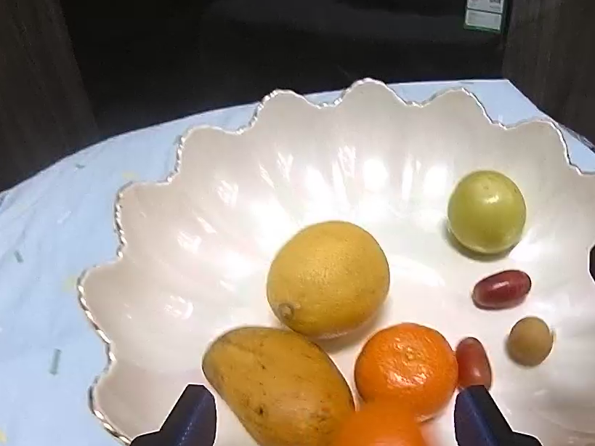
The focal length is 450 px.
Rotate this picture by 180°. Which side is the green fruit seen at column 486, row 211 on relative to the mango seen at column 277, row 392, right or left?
left
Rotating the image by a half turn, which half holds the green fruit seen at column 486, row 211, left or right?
left
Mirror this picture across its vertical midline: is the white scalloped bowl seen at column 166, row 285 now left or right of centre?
right
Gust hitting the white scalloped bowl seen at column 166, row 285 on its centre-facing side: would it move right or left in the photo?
left
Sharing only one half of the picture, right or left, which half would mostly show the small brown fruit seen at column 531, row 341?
right
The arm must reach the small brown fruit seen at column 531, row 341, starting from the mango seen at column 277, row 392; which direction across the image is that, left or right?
right
